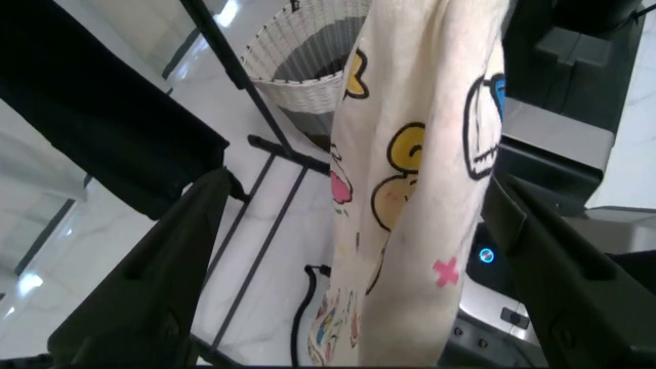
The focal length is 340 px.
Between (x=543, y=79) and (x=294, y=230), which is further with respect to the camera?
(x=294, y=230)

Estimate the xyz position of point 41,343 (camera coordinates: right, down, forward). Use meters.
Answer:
(-1.025, 0.560, 1.173)

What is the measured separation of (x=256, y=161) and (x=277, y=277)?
45.0 centimetres

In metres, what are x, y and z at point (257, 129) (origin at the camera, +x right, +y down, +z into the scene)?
(-0.279, -0.232, 1.337)

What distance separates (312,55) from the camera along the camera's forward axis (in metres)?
1.106

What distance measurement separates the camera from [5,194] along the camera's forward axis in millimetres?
1158

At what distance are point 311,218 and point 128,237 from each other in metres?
0.721

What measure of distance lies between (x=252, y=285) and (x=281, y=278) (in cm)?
10.1

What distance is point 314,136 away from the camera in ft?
3.671

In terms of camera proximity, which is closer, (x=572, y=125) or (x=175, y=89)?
(x=572, y=125)

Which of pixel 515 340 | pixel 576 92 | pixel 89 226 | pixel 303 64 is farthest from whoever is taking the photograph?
pixel 89 226

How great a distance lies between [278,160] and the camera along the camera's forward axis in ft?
4.182

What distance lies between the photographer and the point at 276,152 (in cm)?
127.5

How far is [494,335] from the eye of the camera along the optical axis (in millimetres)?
341

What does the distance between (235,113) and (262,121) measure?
137 mm

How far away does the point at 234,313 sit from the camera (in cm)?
109.7

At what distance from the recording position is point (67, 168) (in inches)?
51.17

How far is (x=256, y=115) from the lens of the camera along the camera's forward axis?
1365 millimetres

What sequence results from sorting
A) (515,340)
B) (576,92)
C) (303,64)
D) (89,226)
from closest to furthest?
1. (515,340)
2. (576,92)
3. (303,64)
4. (89,226)

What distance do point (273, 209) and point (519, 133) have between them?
3.089ft

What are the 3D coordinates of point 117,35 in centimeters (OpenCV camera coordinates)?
(-77.7, -56.4, 120.8)

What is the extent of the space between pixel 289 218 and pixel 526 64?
0.906 metres

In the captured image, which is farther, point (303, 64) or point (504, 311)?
point (303, 64)
